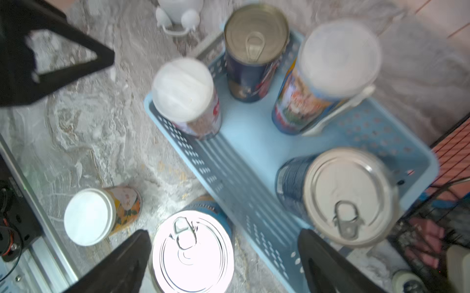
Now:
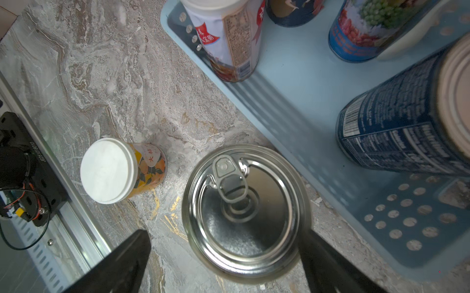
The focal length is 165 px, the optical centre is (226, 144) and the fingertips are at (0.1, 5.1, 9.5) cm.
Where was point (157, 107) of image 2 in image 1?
[137, 154]
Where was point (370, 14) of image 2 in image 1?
[287, 116]
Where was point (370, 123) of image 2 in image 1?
[286, 190]
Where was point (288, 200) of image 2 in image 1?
[223, 251]
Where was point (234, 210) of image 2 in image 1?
[186, 256]
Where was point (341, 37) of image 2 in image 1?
[277, 119]
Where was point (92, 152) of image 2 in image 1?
[76, 200]
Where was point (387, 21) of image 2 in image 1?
[296, 122]
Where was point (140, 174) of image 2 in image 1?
[117, 219]
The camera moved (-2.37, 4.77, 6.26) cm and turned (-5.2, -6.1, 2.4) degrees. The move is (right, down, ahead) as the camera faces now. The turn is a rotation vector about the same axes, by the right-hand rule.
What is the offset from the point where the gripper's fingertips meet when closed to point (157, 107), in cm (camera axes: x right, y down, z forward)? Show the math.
Match in image 1: (137, 154)
Lens distortion: small, but non-square pixels can throw off triangulation
Depth by eye: about 25.0 cm
Right of the camera: about -10.5 cm
Down from the camera: about -5.3 cm
From the fingertips = (right, down, depth) - fingertips = (-10.5, -5.3, 25.0) - (0.1, 5.1, 9.5) = (-10.6, -10.4, 15.5) cm
If I closed now, would that point be between the fingertips? no
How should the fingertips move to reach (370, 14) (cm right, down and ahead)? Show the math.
Match in image 1: (287, 116)
Lens distortion: small
Corrected for the turn = (287, 116) rotated by (5.2, 6.1, -2.4) degrees = (308, 95)
Disparity in y = 95 - 14 = 81 px
Pixels from centre = 95 - 144 = -49 px
Depth = (focal length * move down - pixels from centre * move ahead) / disparity = (165 * 4.77 - (-49) * 6.26) / 81 = (787.05 - (-306.74)) / 81 = 1093.79 / 81 = 13.5 cm
Right of the camera: about 11.9 cm
Down from the camera: about -10.0 cm
From the fingertips = (right, down, depth) - fingertips = (11.9, -10.0, 13.5) - (0.1, 5.1, 9.5) = (11.8, -15.1, 4.0) cm
If I closed now, would that point be between the fingertips? no
